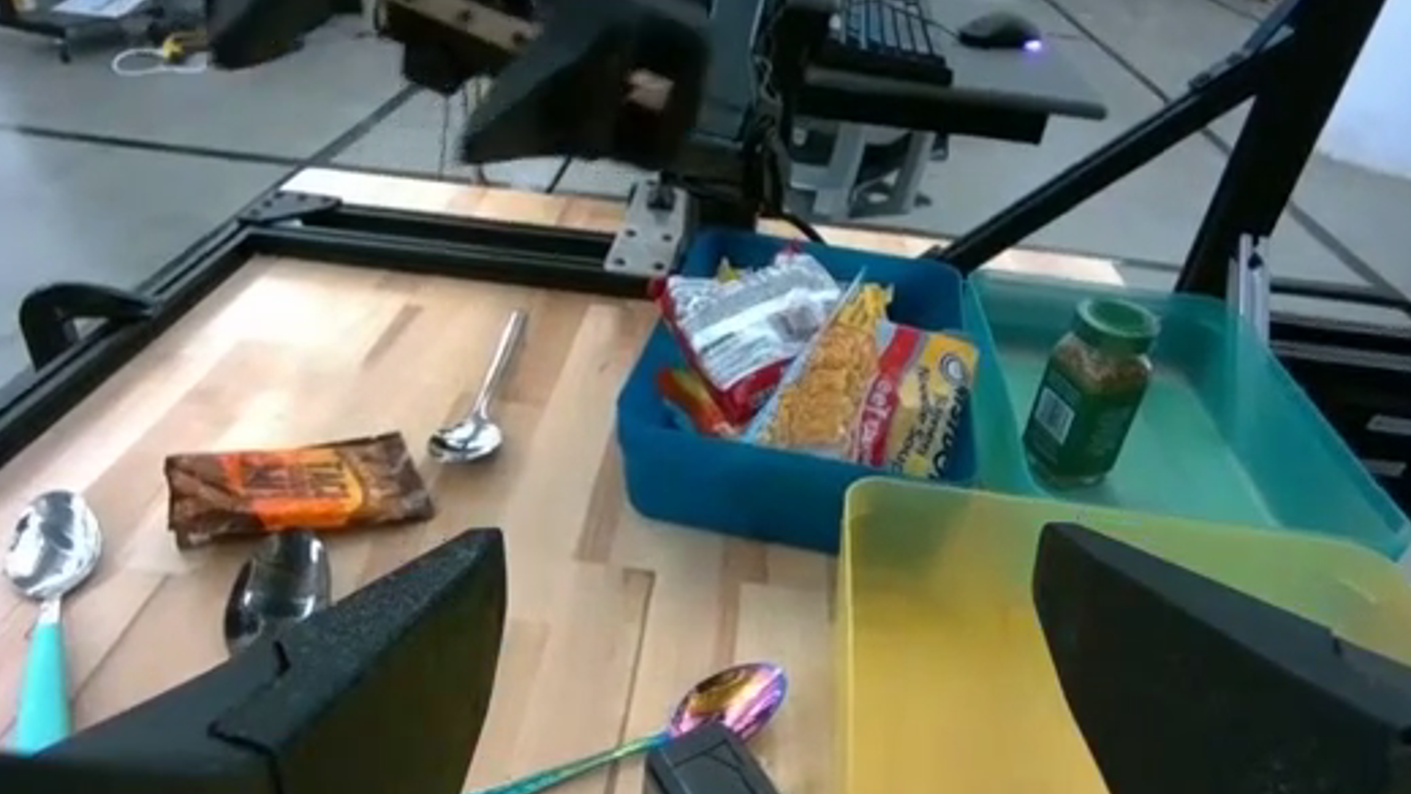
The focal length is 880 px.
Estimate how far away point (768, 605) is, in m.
0.438
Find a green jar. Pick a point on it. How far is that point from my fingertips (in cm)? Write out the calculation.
Where the fingertips would meet: pixel (774, 562), depth ≈ 11.0 cm
Green jar: pixel (1088, 392), depth ≈ 49.3 cm
Forward = object depth - fingertip depth = 49.3 - 11.0 = 38.3 cm
Right of the fingertips ≈ 21.2 cm
Down from the fingertips ≈ -2.8 cm
Distance = √(forward² + right² + down²) = √(38.3² + 21.2² + (-2.8)²) = 43.9 cm
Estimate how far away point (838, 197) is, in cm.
185.2
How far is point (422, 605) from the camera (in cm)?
8.3
